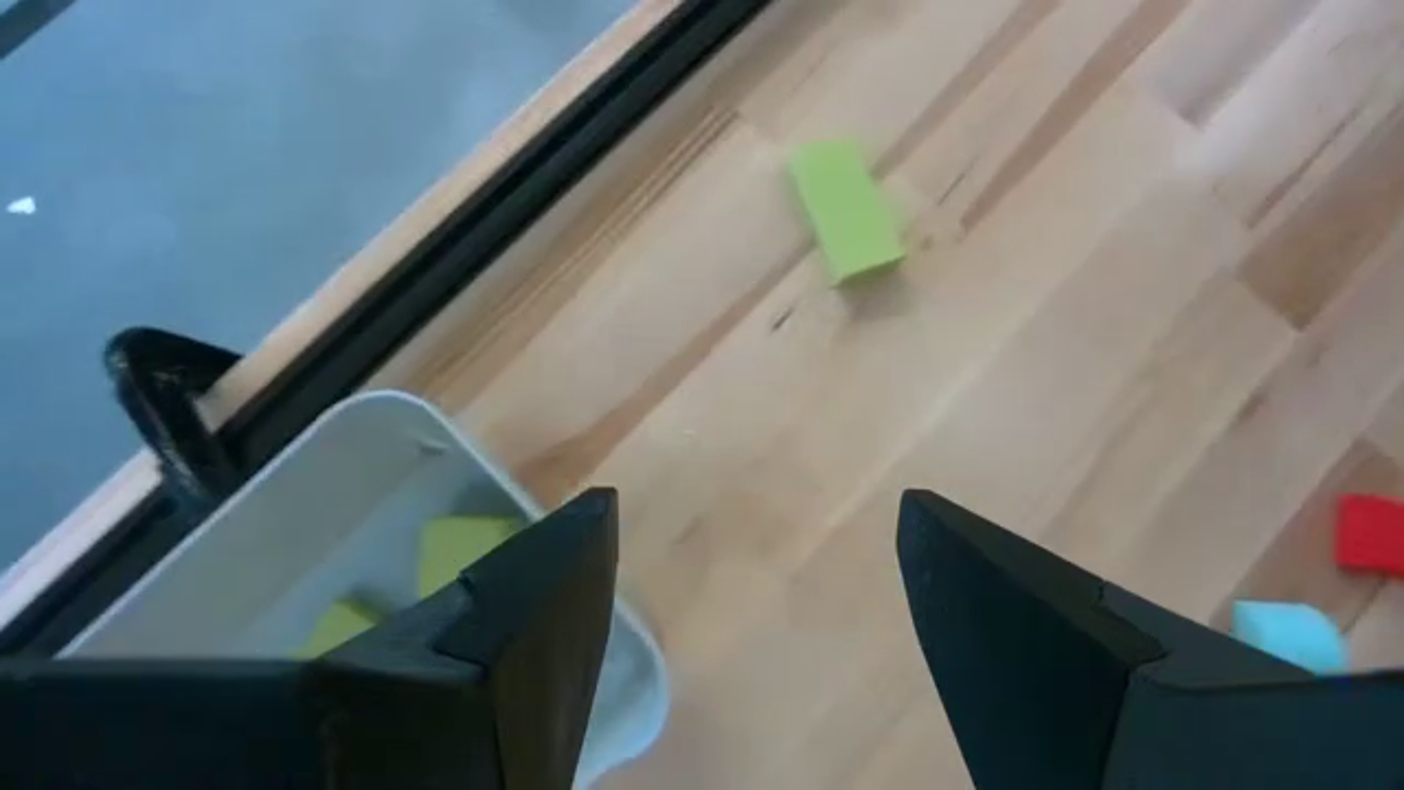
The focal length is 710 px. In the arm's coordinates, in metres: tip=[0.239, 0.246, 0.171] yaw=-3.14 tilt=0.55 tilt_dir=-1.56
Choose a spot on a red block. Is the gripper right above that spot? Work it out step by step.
Red block: pixel (1367, 514)
Spot straight below the gripper: (736, 537)
Error right in the picture ≈ 0.254 m
Error up in the picture ≈ 0.009 m
Picture right, in the arm's axes = (cos(yaw), sin(yaw)) = (cos(-3.14), sin(-3.14)) = (-1.000, -0.002)
Picture up, in the arm's axes = (-sin(yaw), cos(yaw)) = (0.002, -1.000)
Move = error right × picture right + error up × picture up = 0.254 × (-1.000, -0.002) + 0.009 × (0.002, -1.000) = (-0.254, -0.010) m
Goal = tip + move = (0.239, 0.246) + (-0.254, -0.010) = (-0.015, 0.236) m
Length of the move = √((-0.254)² + (-0.010)²) = 0.254 m
Lined up (within 0.02 m)? 0.254 ≥ 0.02, so no
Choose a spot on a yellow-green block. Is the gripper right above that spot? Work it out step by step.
Yellow-green block: pixel (850, 211)
Spot straight below the gripper: (736, 537)
Error right in the picture ≈ 0.048 m
Error up in the picture ≈ 0.134 m
Picture right, in the arm's axes = (cos(yaw), sin(yaw)) = (cos(-3.14), sin(-3.14)) = (-1.000, -0.002)
Picture up, in the arm's axes = (-sin(yaw), cos(yaw)) = (0.002, -1.000)
Move = error right × picture right + error up × picture up = 0.048 × (-1.000, -0.002) + 0.134 × (0.002, -1.000) = (-0.048, -0.134) m
Goal = tip + move = (0.239, 0.246) + (-0.048, -0.134) = (0.191, 0.112) m
Length of the move = √((-0.048)² + (-0.134)²) = 0.142 m
Lined up (within 0.02 m)? 0.142 ≥ 0.02, so no
